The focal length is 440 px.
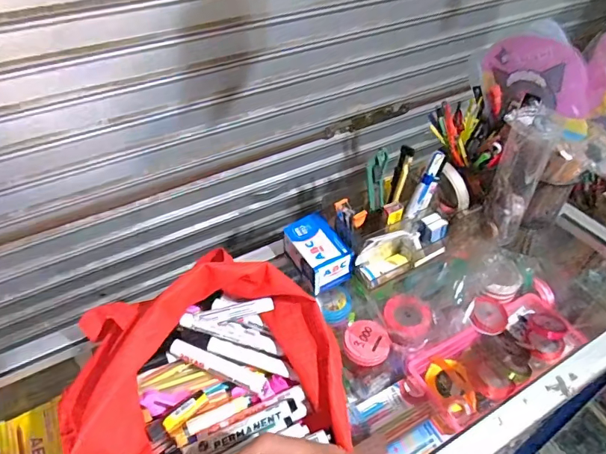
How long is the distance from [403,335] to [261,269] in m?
0.335

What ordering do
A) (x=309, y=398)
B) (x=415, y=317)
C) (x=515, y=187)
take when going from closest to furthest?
1. (x=309, y=398)
2. (x=515, y=187)
3. (x=415, y=317)

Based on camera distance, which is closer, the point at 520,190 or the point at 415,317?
the point at 520,190

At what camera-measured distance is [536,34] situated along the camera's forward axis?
0.558 meters

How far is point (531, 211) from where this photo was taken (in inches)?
24.70

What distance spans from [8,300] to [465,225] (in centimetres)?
87.5

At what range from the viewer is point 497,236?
2.073 feet

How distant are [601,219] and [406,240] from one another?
365mm

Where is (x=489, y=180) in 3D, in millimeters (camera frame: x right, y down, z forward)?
(259, -65, 608)

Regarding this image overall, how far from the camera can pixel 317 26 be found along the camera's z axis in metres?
0.868

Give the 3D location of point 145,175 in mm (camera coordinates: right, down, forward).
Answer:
(-310, -102, 859)

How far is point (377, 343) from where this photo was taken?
0.660 m

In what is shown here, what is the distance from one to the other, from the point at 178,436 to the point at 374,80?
0.851 metres

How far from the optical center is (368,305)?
72.1cm

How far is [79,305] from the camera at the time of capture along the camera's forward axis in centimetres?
99.3

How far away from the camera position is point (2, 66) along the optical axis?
637 millimetres

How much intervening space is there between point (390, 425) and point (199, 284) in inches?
16.74

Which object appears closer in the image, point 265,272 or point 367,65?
point 265,272

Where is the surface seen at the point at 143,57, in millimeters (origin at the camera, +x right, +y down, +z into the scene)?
(-258, -276, 708)

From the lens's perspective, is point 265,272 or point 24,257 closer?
point 265,272

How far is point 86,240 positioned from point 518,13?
1123 millimetres

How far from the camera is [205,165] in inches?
35.72

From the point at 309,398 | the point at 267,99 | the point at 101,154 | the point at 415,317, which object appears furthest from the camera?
the point at 267,99
